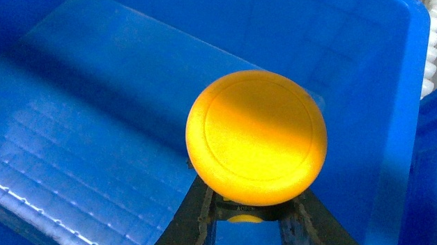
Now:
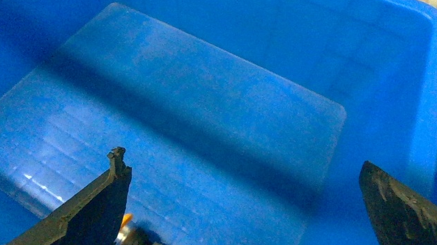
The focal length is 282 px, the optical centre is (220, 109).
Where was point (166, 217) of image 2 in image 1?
[139, 216]
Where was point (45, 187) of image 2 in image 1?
[8, 188]
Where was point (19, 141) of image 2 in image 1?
out of view
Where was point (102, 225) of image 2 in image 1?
on the gripper
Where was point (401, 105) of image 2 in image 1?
[378, 97]
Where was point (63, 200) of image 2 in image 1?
[27, 202]
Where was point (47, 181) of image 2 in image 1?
[10, 182]
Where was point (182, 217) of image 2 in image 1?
[157, 215]
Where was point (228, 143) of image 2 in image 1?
hidden
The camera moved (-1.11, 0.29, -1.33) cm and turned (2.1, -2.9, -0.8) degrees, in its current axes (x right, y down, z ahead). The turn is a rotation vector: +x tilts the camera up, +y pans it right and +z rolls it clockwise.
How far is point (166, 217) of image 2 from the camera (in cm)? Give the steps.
Same point in image 1: (139, 216)
Lens distortion: small
With the camera's turn undone = (139, 216) rotated by (-2.1, 2.9, 0.8) degrees = (152, 225)
Parallax in x = 152 - 166 = -14 px
Pixels from centre = 152 - 220 = -68 px
Depth = (focal length * move right - pixels from centre * move ahead) / parallax = (282 * (-1.11) - (-68) * (-1.33)) / (-14) = (-313.02 - 90.44) / (-14) = -403.46 / (-14) = 28.8 cm
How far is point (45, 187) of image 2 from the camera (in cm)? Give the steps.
Same point in image 1: (8, 188)
Lens distortion: small
With the camera's turn undone = (8, 188) rotated by (-2.1, 2.9, 0.8) degrees = (26, 193)
Parallax in x = 26 - 45 = -19 px
Pixels from centre = 26 - 220 = -194 px
Depth = (focal length * move right - pixels from centre * move ahead) / parallax = (282 * (-1.11) - (-194) * (-1.33)) / (-19) = (-313.02 - 258.02) / (-19) = -571.04 / (-19) = 30.1 cm
